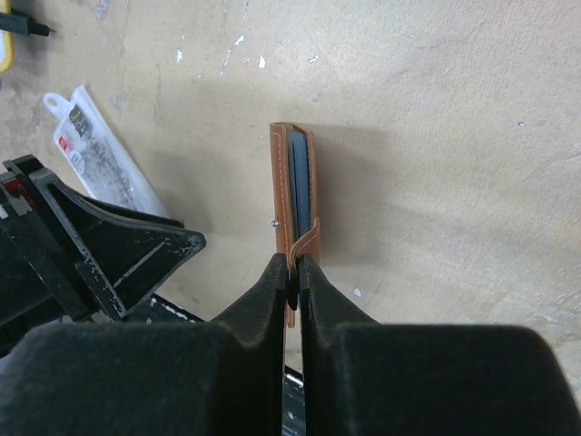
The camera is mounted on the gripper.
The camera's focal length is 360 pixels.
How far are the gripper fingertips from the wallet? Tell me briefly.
About 0.7 inches straight-line.
